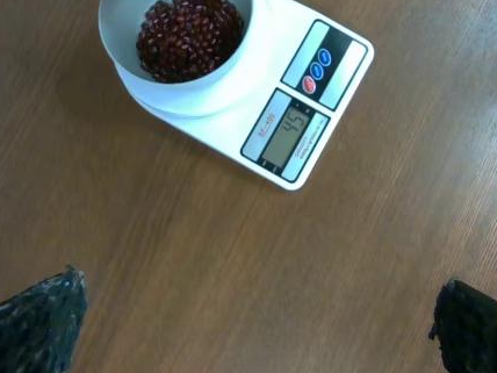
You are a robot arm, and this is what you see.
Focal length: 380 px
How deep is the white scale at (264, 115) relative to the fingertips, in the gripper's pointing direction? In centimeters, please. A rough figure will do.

25 centimeters forward.

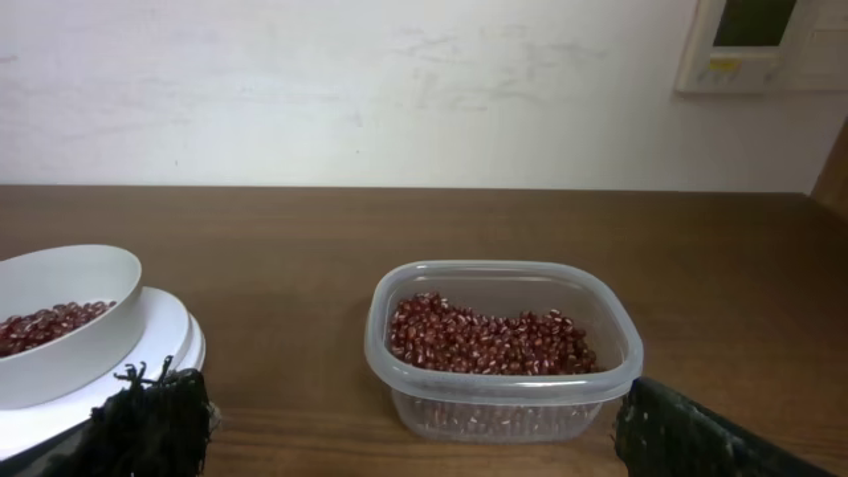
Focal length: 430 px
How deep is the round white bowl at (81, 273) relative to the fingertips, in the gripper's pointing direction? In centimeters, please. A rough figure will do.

20 centimeters forward.

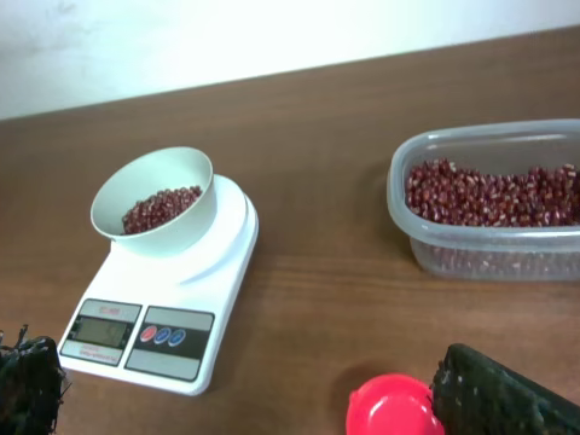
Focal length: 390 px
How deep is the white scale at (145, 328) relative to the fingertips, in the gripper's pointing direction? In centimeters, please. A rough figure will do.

19 centimeters forward.

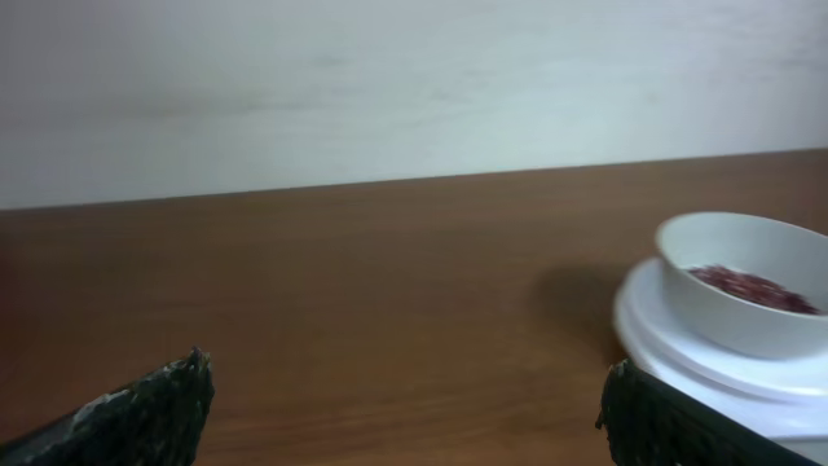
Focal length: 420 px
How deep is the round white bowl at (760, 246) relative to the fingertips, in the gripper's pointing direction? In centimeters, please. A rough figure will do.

21 centimeters forward.

